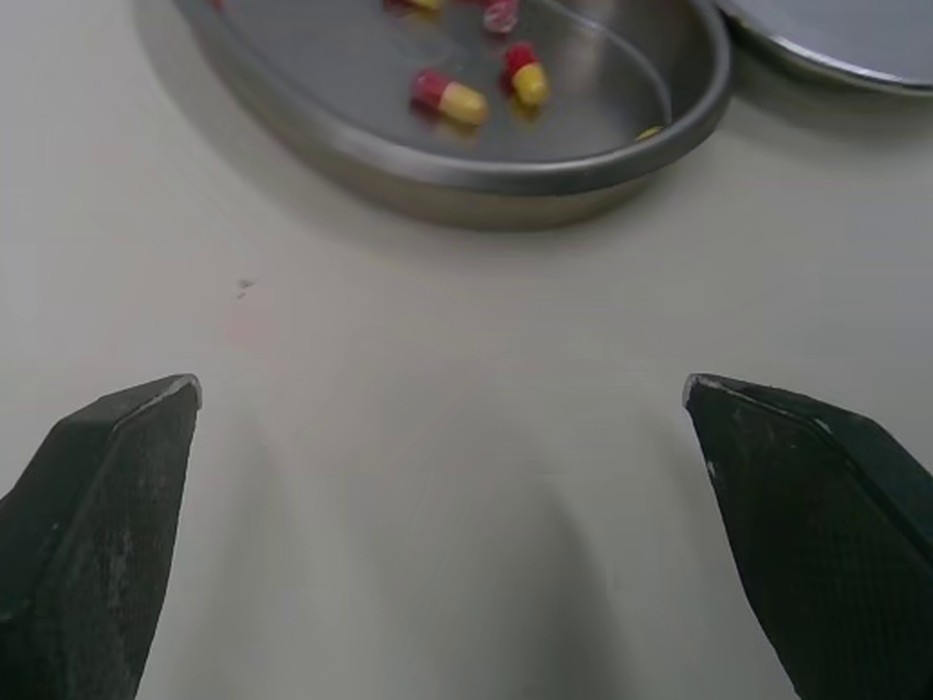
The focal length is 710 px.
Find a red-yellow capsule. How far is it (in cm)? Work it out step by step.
Location: (448, 96)
Endpoints: (413, 81), (487, 115)
Apparent size = √((487 - 413)² + (115 - 81)²) = 81 px
Physical size ≈ 2.0 cm
Distance = focal length · physical size / apparent size = 710 · 2.0 / 81 = 17.5 cm
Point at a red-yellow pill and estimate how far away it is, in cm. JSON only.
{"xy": [524, 73], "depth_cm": 17.6}
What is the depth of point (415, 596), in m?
0.11
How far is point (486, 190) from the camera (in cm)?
12.8
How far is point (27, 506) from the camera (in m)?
0.06
